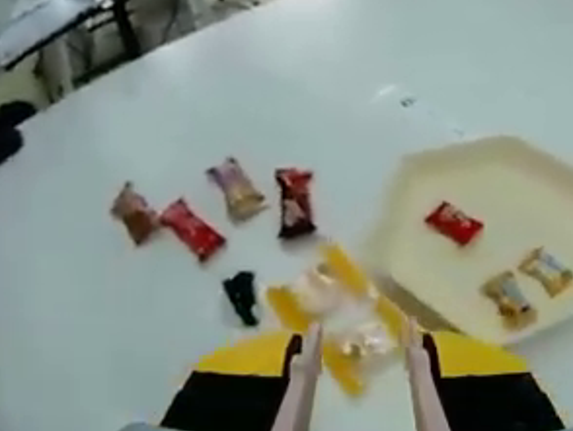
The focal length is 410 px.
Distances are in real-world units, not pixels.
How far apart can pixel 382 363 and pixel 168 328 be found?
0.569ft

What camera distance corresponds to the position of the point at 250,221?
15.38 inches

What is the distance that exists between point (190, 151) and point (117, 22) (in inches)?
26.05

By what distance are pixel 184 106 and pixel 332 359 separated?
41.6 centimetres

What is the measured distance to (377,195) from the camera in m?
0.38

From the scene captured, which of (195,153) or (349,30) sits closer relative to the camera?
(195,153)

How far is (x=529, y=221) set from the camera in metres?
0.32

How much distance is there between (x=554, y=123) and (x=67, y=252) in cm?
56.8

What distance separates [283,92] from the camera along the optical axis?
535 mm

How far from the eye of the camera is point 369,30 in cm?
62.4

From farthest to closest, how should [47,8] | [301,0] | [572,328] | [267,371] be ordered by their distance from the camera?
1. [47,8]
2. [301,0]
3. [572,328]
4. [267,371]

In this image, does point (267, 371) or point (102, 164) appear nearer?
point (267, 371)

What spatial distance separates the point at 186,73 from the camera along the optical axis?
63.5 centimetres

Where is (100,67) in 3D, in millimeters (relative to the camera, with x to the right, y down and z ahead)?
(-1424, -1013, 2708)

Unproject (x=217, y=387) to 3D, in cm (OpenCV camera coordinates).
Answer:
(-1.6, 3.7, 8.3)

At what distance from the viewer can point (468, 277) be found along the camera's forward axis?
29.8cm

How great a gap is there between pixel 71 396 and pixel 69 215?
22.7 cm

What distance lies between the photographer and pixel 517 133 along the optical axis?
1.297 ft

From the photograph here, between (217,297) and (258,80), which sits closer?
(217,297)

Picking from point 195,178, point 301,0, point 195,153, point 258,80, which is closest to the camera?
point 195,178

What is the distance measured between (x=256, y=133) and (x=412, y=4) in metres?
0.45

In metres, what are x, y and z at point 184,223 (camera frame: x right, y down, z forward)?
(-0.098, 0.010, 0.388)

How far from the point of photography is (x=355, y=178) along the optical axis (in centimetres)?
40.3
